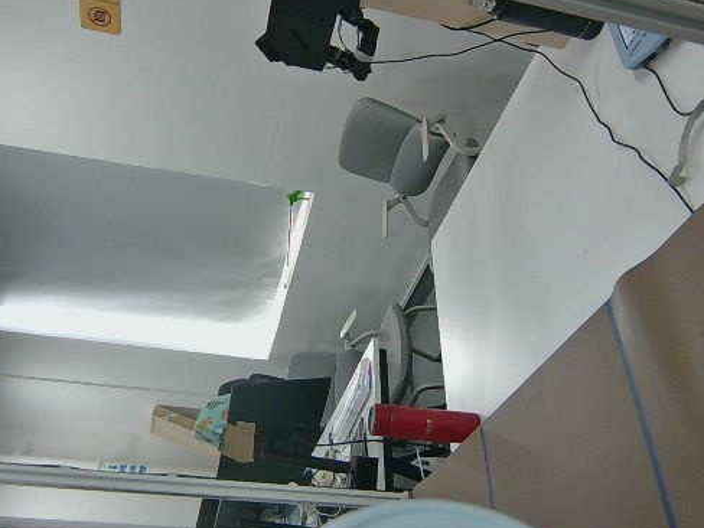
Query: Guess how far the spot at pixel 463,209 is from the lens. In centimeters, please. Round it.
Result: The depth is 164 centimeters.
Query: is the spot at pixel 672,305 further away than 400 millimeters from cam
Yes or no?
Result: Yes.
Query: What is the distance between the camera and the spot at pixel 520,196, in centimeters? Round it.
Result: 134 centimeters from the camera.
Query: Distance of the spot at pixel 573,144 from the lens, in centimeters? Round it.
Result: Close to 115 centimeters.
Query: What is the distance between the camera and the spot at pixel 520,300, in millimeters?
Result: Approximately 1281 millimeters.
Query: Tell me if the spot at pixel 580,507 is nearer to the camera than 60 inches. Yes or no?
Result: Yes.
